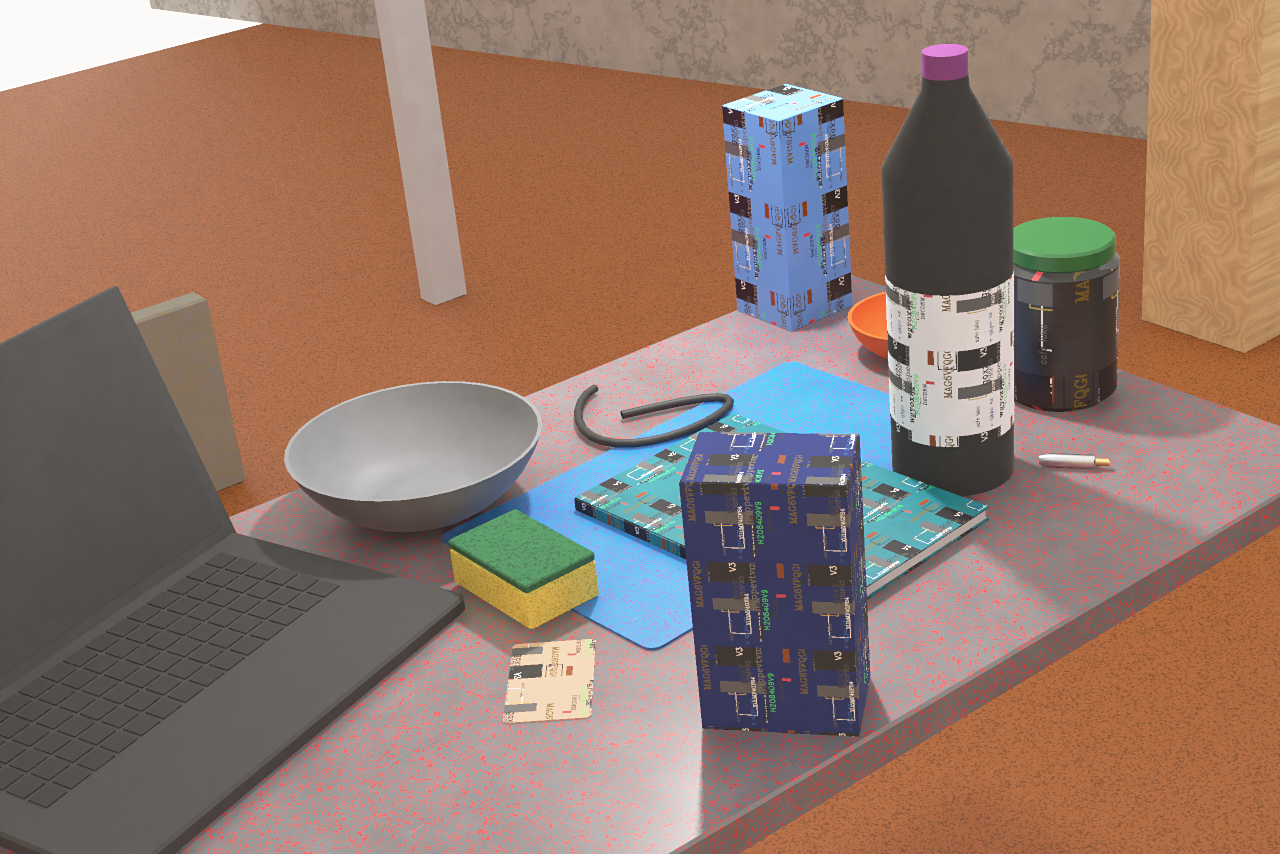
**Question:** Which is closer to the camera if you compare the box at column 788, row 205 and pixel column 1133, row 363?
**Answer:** The box at column 788, row 205

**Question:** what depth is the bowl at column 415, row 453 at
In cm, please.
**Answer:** Approximately 144 centimeters

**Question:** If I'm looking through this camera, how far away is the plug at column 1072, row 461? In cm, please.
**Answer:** Approximately 134 centimeters

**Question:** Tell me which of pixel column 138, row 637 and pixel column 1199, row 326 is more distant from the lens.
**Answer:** Pixel column 1199, row 326

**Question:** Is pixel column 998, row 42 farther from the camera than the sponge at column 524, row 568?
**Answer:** Yes

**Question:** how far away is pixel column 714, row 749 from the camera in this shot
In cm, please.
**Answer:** Approximately 109 centimeters

